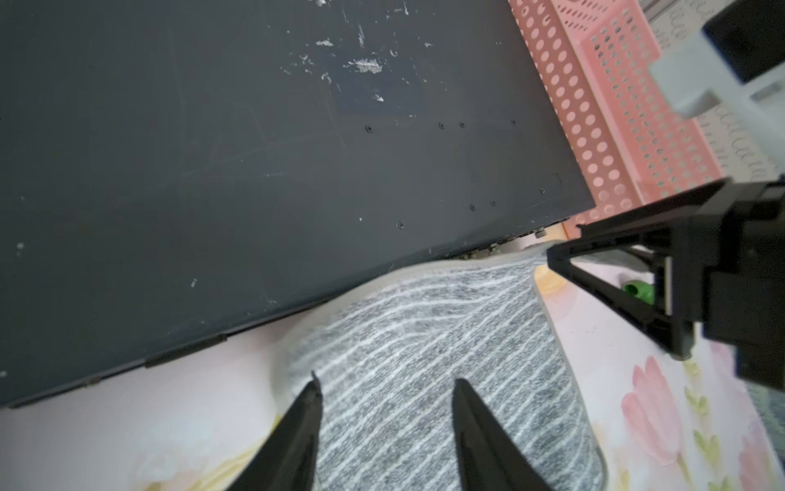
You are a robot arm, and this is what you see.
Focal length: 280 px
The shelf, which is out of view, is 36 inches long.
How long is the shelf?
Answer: 36 inches
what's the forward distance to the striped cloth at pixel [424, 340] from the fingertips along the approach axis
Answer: ~2.6 inches
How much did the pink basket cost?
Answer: Can't tell from the photo.
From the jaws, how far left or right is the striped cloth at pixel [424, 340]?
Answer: 0.9 inches right
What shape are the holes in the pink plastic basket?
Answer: The holes in the side nearest the dark panel look round.
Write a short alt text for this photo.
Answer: Robot grippers reach around a grey striped cloth lying on a floral surface, beside a scuffed dark panel and a pink basket.
